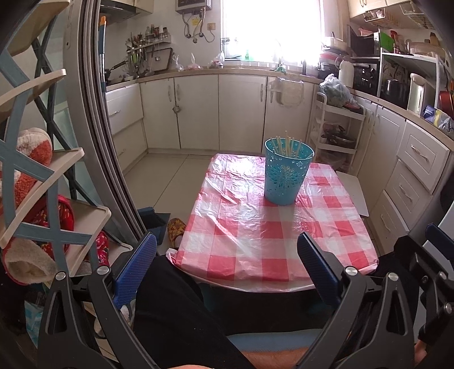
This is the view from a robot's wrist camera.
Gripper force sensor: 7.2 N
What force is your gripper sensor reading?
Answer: 7.2 N
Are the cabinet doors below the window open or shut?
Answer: shut
length the teal plastic cup at (287, 173) please
Give it in cm. A rough figure will do.
Answer: End to end, the teal plastic cup at (287, 173) spans about 19 centimetres.
What's the range from the camera to the object at (272, 243) (cm)? A rough figure will do.
Answer: The camera sees the object at (272, 243) at a depth of 37 centimetres.
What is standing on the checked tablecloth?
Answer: a teal container
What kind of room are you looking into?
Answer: kitchen
